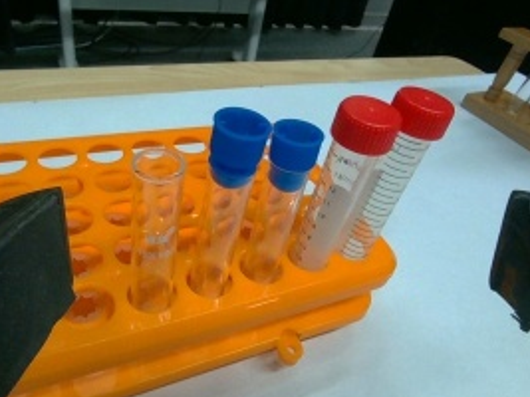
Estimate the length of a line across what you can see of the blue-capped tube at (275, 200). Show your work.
True span ≈ 1.3 cm
Endpoints: (261, 197), (297, 206)
Apparent span = √((297 − 261)² + (206 − 197)²) = 37 px
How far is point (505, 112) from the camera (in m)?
0.43
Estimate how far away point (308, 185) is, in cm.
23.0
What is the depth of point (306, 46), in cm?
230.4
